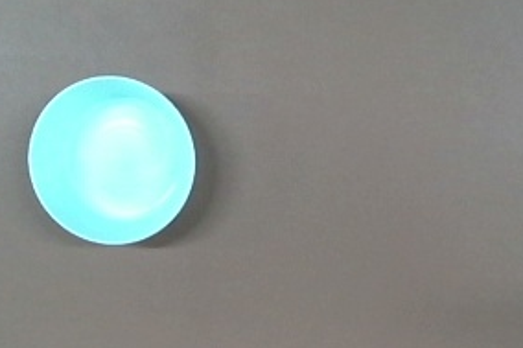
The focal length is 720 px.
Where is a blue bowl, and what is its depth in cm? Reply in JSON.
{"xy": [111, 150], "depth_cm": 54.8}
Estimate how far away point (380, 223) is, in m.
0.55
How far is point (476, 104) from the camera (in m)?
0.54
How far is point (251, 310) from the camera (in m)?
0.56
